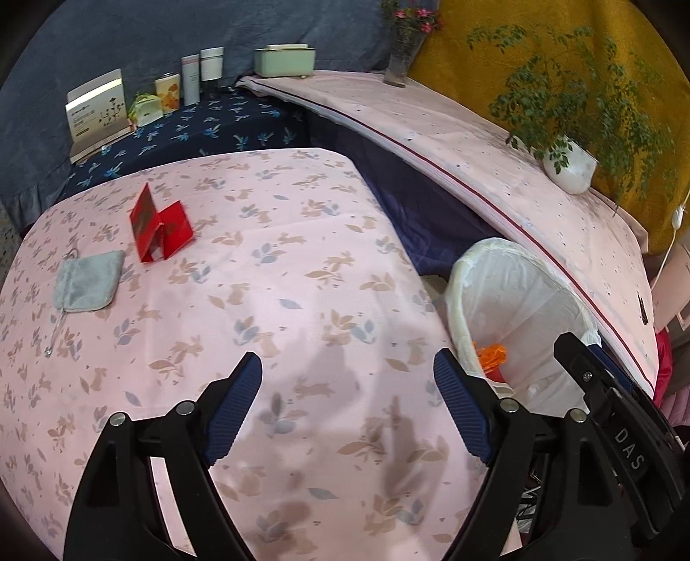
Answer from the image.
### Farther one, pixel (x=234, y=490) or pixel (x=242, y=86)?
pixel (x=242, y=86)

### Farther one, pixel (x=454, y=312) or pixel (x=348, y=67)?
pixel (x=348, y=67)

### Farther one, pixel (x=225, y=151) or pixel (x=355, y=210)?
pixel (x=225, y=151)

